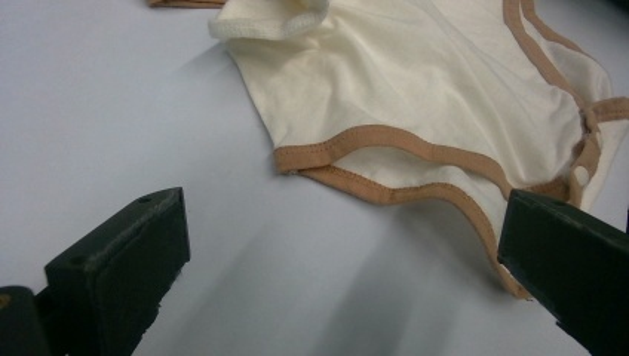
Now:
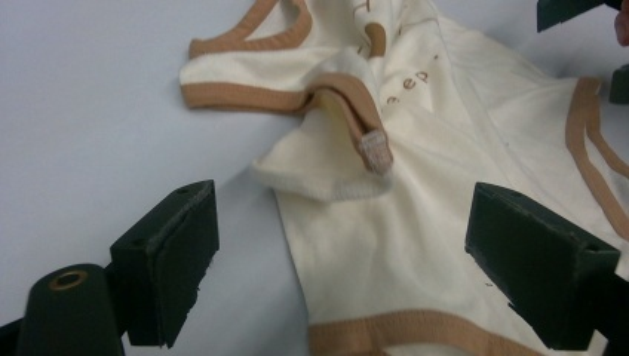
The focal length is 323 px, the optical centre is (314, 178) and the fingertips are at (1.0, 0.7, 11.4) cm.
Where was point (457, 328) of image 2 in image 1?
[402, 135]
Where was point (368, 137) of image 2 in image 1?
out of view
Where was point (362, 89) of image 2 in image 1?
out of view
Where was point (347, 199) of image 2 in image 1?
[298, 45]
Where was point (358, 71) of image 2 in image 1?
out of view
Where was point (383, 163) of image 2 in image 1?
[324, 4]
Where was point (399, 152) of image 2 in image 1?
[345, 17]
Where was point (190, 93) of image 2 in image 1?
out of view
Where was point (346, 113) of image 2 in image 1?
out of view
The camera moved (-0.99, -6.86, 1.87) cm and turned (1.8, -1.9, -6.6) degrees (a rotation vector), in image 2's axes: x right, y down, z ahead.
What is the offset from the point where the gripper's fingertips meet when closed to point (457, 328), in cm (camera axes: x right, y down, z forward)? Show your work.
Match in image 1: (402, 135)
Lens distortion: small
Corrected for the turn = (402, 135) rotated by (-1.8, 1.9, 6.6) degrees = (417, 156)
Disparity in y = 156 − 328 = -172 px
Pixels from centre = 156 − 178 = -22 px
Depth = (focal length × move down − pixels from centre × move ahead) / disparity = (323 × (-6.86) − (-22) × 1.87) / (-172) = (-2215.78 − (-41.14)) / (-172) = -2174.64 / (-172) = 12.6 cm
Right of the camera = (x − centre x) × depth / focal length = (457 − 314) × 12.6 / 323 = 5.6 cm
Down from the camera = (y − centre y) × depth / focal length = (328 − 178) × 12.6 / 323 = 5.9 cm
From the fingertips = (right, down, depth) − fingertips = (5.6, 5.9, 12.6) − (1.0, 0.7, 11.4) = (4.6, 5.2, 1.2) cm
Is that point where the fingertips would close? no
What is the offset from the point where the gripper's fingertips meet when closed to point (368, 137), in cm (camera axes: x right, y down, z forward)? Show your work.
Match in image 1: out of view, so can't triangulate
Depth by eye ≈ 13.4 cm
Right of the camera = (x − centre x) × depth / focal length = (368 − 314) × 13.4 / 323 = 2.2 cm
Down from the camera = (y − centre y) × depth / focal length = (137 − 178) × 13.4 / 323 = -1.7 cm
From the fingertips = (right, down, depth) − fingertips = (2.2, -1.7, 13.4) − (1.0, 0.7, 11.4) = (1.2, -2.4, 2.0) cm
Is that point where the fingertips would close? no
